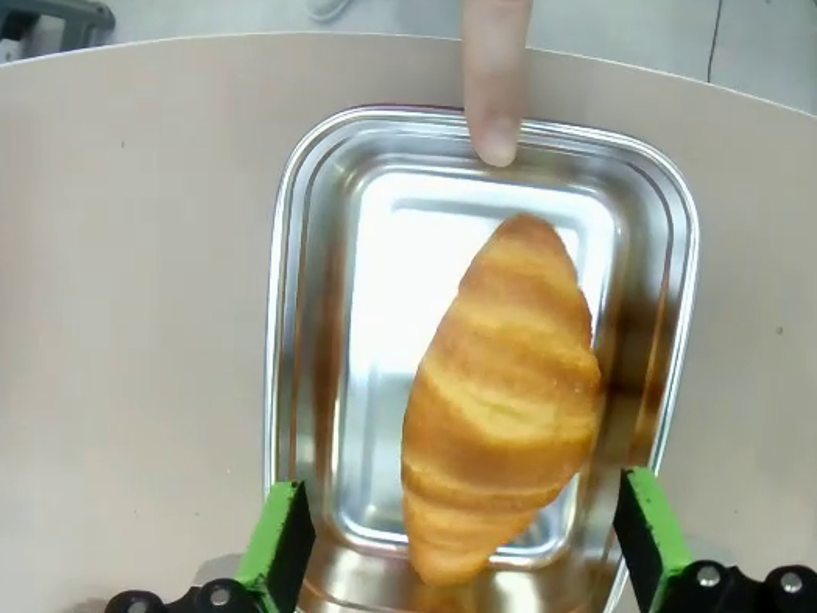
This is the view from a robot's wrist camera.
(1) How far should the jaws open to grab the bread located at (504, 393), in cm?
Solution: Roughly 6.5 cm.
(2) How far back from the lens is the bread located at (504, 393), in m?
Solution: Roughly 0.176 m.
